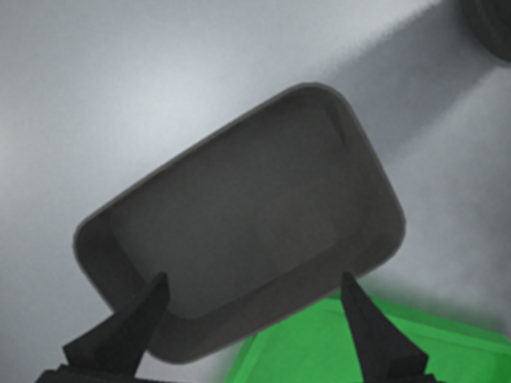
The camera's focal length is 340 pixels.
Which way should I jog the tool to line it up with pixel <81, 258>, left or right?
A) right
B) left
B)
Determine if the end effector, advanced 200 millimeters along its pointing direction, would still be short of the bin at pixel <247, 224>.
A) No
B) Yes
A)
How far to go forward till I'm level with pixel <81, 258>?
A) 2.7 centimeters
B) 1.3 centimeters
A)
